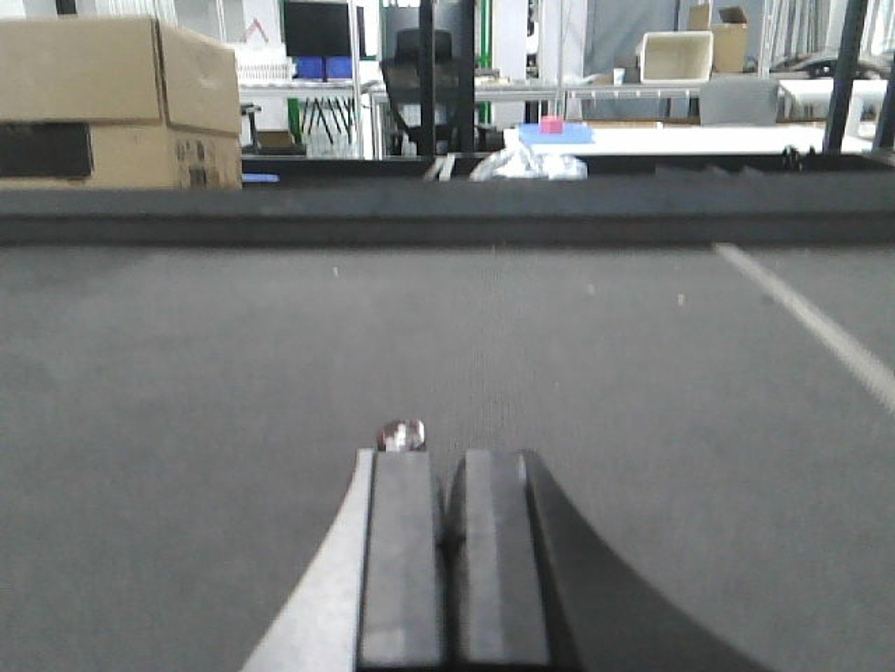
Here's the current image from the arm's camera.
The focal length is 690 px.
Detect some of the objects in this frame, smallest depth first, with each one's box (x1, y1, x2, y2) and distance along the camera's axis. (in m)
shiny metal ball: [376, 420, 427, 452]; 0.410 m
brown cardboard box: [0, 17, 241, 188]; 0.886 m

